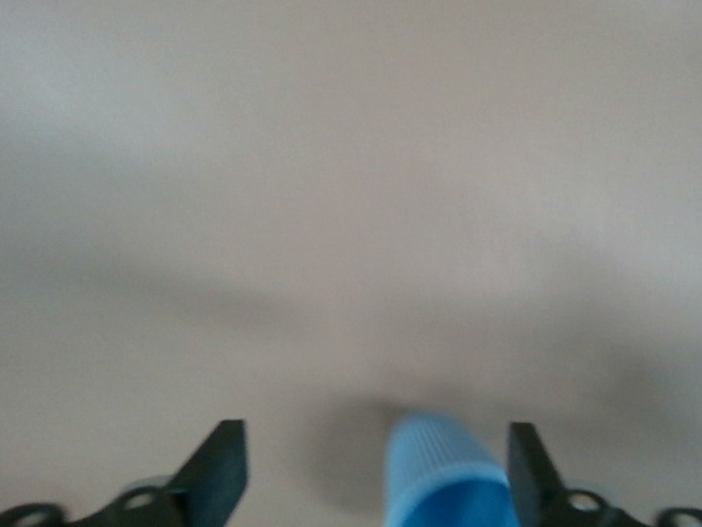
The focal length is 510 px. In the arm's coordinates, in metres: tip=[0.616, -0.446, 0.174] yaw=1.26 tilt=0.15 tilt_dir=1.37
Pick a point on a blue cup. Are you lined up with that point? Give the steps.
Blue cup: at (452, 463)
Going straight down, the gripper lands at: (353, 343)
Error right in the picture ≈ 0.046 m
Error up in the picture ≈ -0.048 m
Picture right, in the arm's axes = (cos(yaw), sin(yaw)) = (cos(1.26), sin(1.26)) = (0.306, 0.952)
Picture up, in the arm's axes = (-sin(yaw), cos(yaw)) = (-0.952, 0.306)
Move = error right · picture right + error up · picture up = 0.046 · (0.306, 0.952) + (-0.048) · (-0.952, 0.306) = (0.060, 0.029) m
New position = tip + move = (0.616, -0.446) + (0.060, 0.029) = (0.676, -0.417) m
Distance to move = √(0.060² + 0.029²) = 0.067 m
Lined up (within 0.02 m)? 0.067 ≥ 0.02, so no
